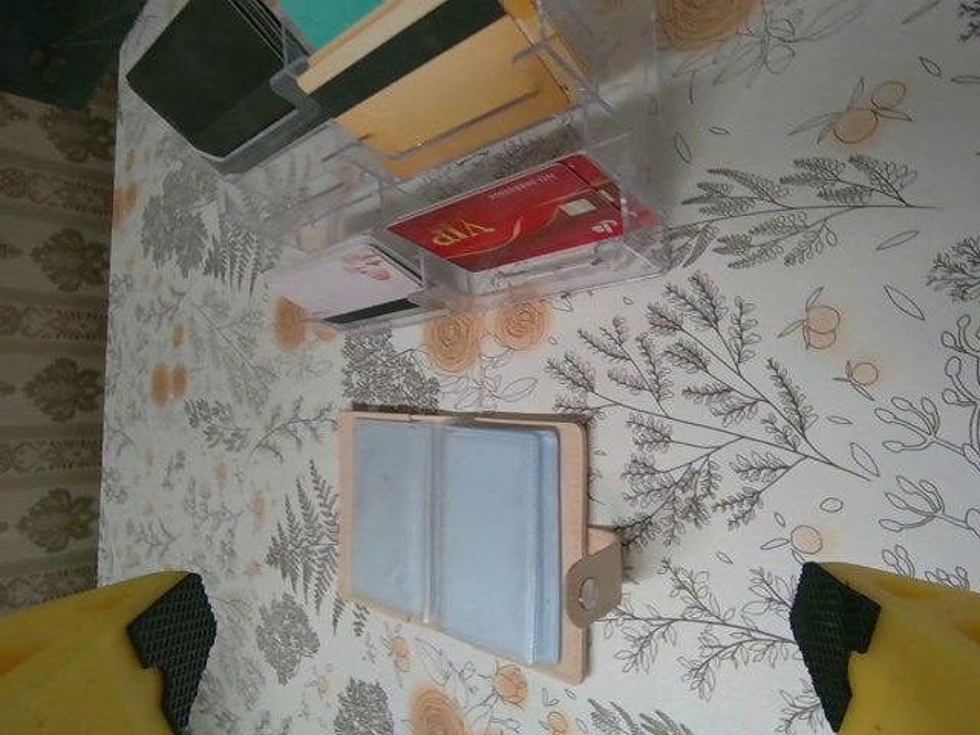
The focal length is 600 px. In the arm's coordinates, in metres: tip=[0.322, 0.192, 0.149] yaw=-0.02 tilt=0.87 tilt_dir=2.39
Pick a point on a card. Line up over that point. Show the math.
Card: pixel (348, 284)
Going straight down, the gripper lands at: (770, 503)
Error right in the image ≈ -0.172 m
Error up in the image ≈ 0.095 m
Image right, in the arm's axes = (cos(yaw), sin(yaw)) = (cos(-0.02), sin(-0.02)) = (1.000, -0.020)
Image up, in the arm's axes = (-sin(yaw), cos(yaw)) = (0.020, 1.000)
Move = error right × image right + error up × image up = -0.172 × (1.000, -0.020) + 0.095 × (0.020, 1.000) = (-0.170, 0.098) m
New position = tip + move = (0.322, 0.192) + (-0.170, 0.098) = (0.152, 0.290) m
Distance to move = √((-0.170)² + 0.098²) = 0.196 m
Lined up to begin with (within 0.02 m)? 0.196 ≥ 0.02, so no
